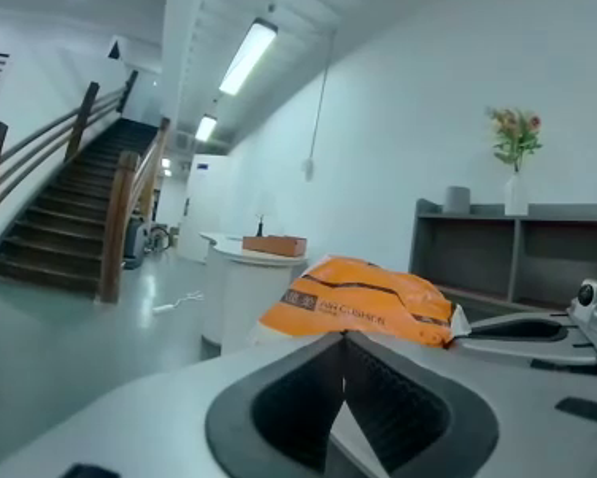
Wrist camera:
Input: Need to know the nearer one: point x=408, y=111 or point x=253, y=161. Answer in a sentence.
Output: From the camera's viewpoint, the closer of point x=408, y=111 and point x=253, y=161 is point x=408, y=111.
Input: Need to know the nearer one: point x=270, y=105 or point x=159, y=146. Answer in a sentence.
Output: From the camera's viewpoint, the closer of point x=270, y=105 and point x=159, y=146 is point x=270, y=105.
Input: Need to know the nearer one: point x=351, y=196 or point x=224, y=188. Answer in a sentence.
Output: From the camera's viewpoint, the closer of point x=351, y=196 and point x=224, y=188 is point x=351, y=196.
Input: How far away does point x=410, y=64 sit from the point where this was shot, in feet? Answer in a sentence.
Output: Point x=410, y=64 sits 3 ft from the camera.
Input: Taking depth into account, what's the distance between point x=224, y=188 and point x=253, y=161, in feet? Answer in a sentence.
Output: The estimated distance from point x=253, y=161 to point x=224, y=188 is 5 ft.
